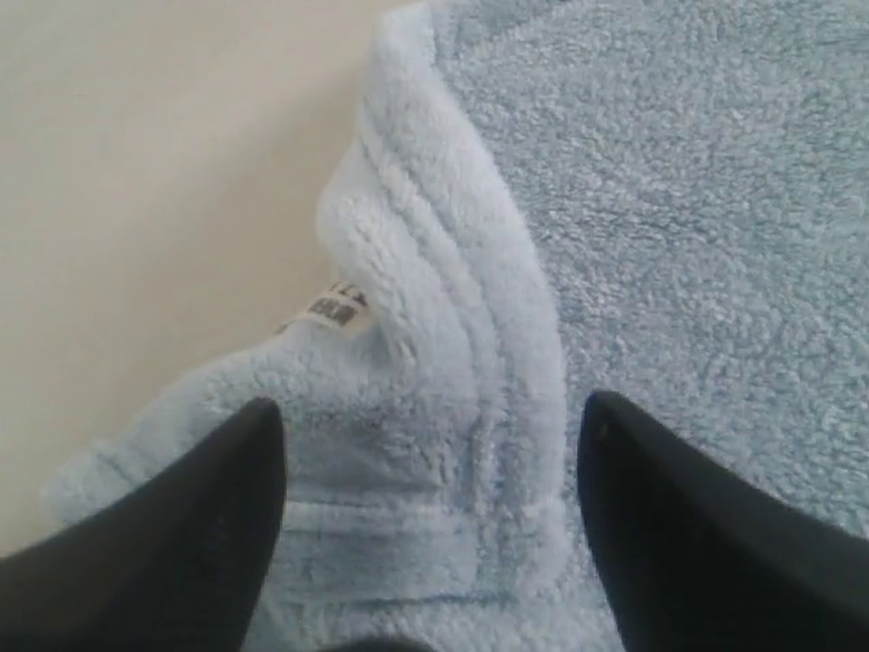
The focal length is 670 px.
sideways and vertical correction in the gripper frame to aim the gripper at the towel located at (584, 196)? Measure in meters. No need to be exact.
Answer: It's 0.04 meters right and 0.03 meters up in the gripper's frame.
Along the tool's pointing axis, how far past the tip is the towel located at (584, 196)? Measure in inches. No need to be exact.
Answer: About 4 inches, forward only.
